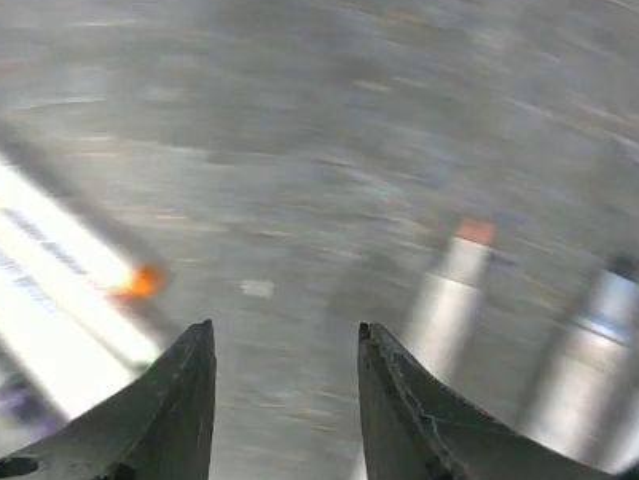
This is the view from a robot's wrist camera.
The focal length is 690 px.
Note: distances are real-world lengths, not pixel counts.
the point at (147, 102) to the point at (410, 337) dist	0.114 m.
the point at (507, 472) depth value	0.072 m.
estimated depth of the point at (585, 70)	0.223 m.
distance between the point at (257, 367) and the point at (585, 70)	0.142 m.
the point at (147, 102) depth	0.222 m.
distance from the point at (279, 74) to the point at (160, 75)	0.039 m.
